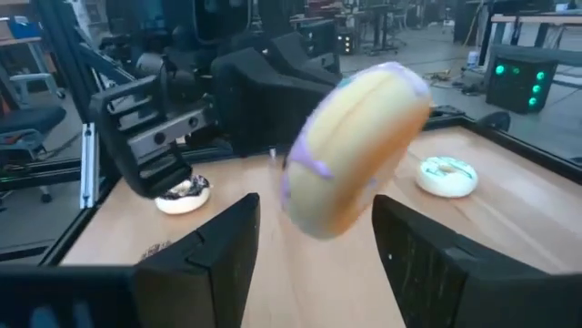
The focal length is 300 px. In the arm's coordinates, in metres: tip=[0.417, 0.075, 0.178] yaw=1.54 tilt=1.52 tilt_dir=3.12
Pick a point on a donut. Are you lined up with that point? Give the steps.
Donut: pixel (358, 145)
Spot straight below the gripper: below the image
Error right in the image ≈ 0.013 m
Error up in the image ≈ -0.006 m (as if seen from straight overhead; perspective puts the point's pixel above the landing spot)
Image right, in the arm's axes = (cos(yaw), sin(yaw)) = (cos(1.54), sin(1.54)) = (0.031, 1.000)
Image up, in the arm's axes = (-sin(yaw), cos(yaw)) = (-1.000, 0.031)
Move = error right · image right + error up · image up = 0.013 · (0.031, 1.000) + (-0.006) · (-1.000, 0.031) = (0.006, 0.013) m
Goal = tip + move = (0.417, 0.075) + (0.006, 0.013) = (0.423, 0.088) m
Length of the move = √(0.006² + 0.013²) = 0.014 m
Lined up (within 0.02 m)? 0.014 < 0.02, so yes
